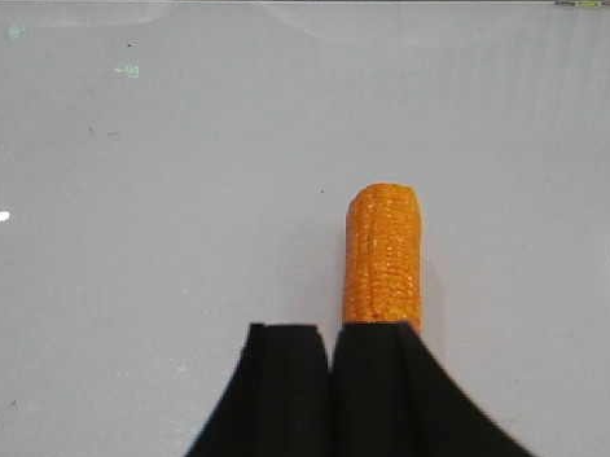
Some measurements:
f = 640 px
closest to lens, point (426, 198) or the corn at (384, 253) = the corn at (384, 253)
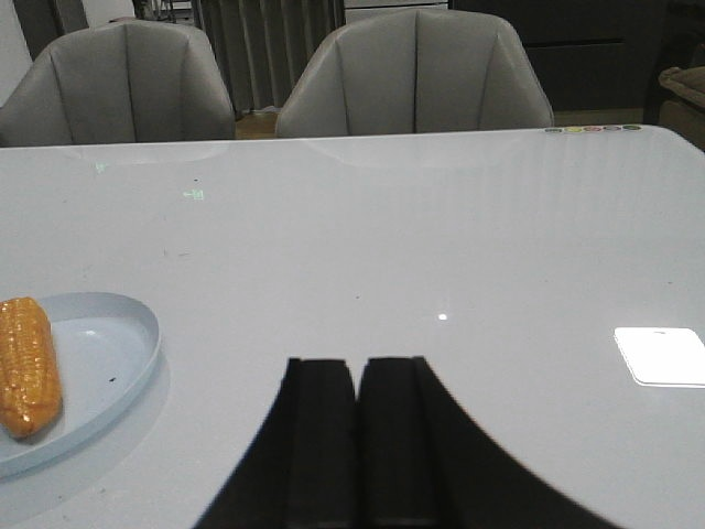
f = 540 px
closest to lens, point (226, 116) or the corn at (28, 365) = the corn at (28, 365)
